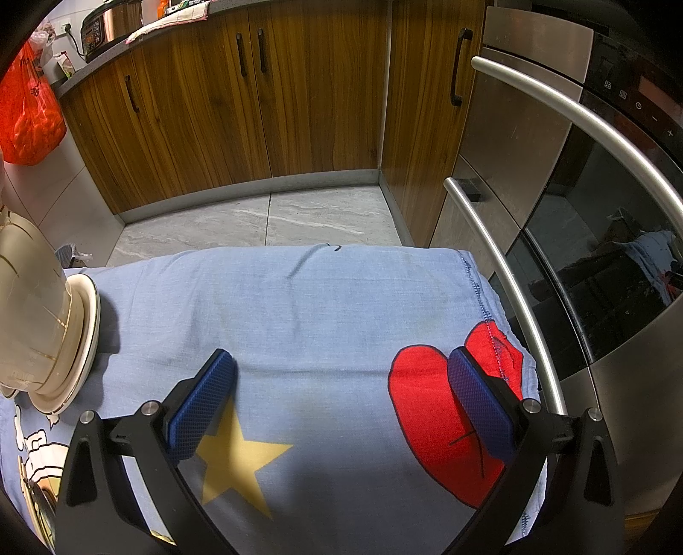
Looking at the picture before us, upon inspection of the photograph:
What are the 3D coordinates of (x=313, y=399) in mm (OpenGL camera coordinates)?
(-10, -49, -100)

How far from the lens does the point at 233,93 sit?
24.26 inches

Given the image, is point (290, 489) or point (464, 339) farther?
point (464, 339)

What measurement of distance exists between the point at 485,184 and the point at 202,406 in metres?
0.425

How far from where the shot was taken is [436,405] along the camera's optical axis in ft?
0.317

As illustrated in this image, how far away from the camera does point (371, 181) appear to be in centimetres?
99.1

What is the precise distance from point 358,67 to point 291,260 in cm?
79.1

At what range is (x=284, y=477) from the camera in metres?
0.080

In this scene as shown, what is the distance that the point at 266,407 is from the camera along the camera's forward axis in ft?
0.320

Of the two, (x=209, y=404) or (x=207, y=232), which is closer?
(x=209, y=404)

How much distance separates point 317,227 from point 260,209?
25.1 centimetres

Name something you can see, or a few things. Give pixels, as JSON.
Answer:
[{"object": "oven", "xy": [597, 214]}]

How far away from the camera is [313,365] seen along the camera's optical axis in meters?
0.108

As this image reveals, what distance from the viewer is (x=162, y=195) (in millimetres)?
871

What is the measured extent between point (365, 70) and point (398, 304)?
2.684 feet

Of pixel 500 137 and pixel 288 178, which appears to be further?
pixel 288 178

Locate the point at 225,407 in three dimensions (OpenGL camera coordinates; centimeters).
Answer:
(-4.9, -5.5, -9.6)

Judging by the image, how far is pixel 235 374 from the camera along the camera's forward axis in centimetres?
10.5
